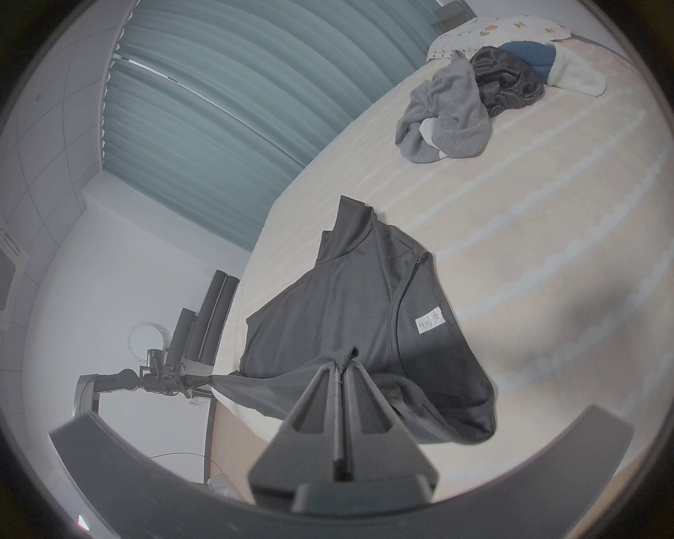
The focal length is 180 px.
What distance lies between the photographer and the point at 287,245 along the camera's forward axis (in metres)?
0.66

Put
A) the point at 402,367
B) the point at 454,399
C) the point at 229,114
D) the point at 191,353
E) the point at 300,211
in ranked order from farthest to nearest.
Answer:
1. the point at 191,353
2. the point at 229,114
3. the point at 300,211
4. the point at 402,367
5. the point at 454,399

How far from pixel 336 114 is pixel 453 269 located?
4.934 ft

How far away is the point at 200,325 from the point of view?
179.2 cm

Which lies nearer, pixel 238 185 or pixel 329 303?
pixel 329 303

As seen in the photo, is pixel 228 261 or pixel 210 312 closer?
pixel 210 312

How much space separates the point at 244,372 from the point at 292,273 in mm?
335

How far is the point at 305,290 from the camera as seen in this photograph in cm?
40.1

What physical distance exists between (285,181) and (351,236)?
1.62 metres

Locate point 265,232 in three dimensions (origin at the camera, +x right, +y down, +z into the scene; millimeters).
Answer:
(-474, -243, 1148)

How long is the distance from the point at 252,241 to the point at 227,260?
459 millimetres

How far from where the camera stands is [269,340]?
43.6cm

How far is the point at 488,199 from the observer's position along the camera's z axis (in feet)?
0.60

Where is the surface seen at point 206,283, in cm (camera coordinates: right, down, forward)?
(-175.7, 18.8, 212.2)

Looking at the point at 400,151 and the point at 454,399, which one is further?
the point at 400,151

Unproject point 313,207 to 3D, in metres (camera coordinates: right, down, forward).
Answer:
(-0.084, -0.222, 0.633)

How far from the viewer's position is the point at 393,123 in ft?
1.59

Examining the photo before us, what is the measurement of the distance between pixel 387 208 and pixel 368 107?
1.31m

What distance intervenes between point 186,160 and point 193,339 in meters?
1.97

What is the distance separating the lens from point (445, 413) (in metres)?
0.12

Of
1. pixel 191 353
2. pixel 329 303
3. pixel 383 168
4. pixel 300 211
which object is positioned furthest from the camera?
pixel 191 353

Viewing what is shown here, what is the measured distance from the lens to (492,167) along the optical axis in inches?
7.44

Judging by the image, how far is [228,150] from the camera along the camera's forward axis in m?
1.34
